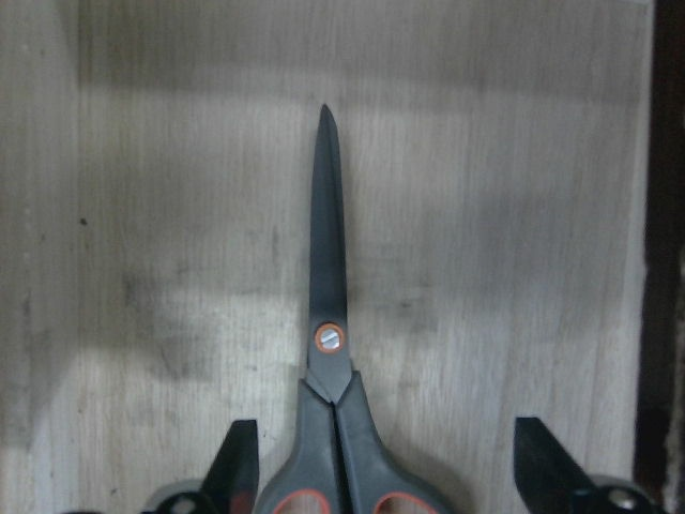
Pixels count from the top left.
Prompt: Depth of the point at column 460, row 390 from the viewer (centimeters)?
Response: 19.6 cm

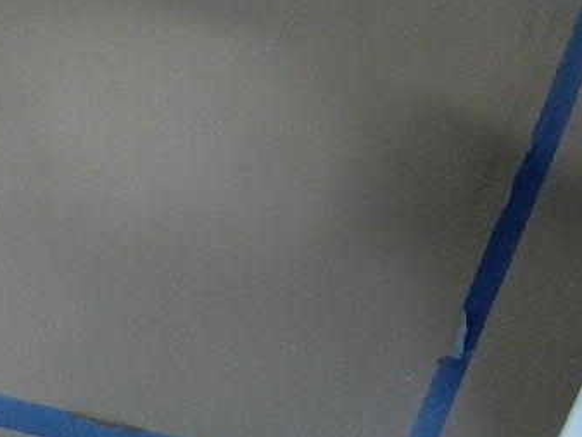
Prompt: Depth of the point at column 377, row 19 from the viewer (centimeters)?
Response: 23.4 cm

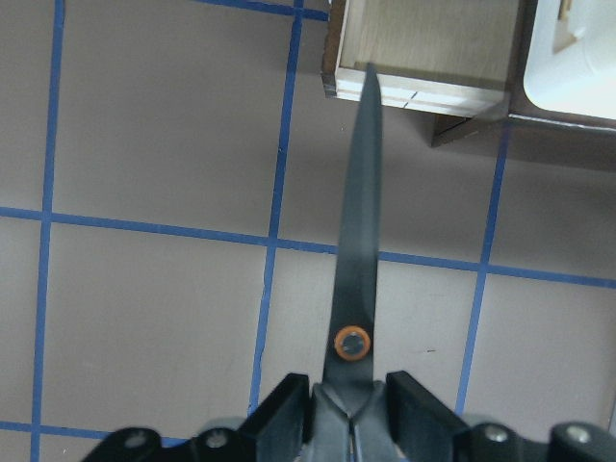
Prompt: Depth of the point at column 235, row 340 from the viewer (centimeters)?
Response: 50.0 cm

